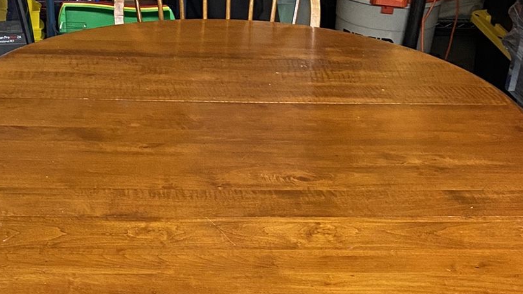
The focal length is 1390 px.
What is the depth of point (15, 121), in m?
2.61
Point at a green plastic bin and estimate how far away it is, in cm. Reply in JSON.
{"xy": [103, 15], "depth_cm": 376.7}
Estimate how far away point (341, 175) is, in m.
2.52
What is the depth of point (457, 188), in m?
2.49
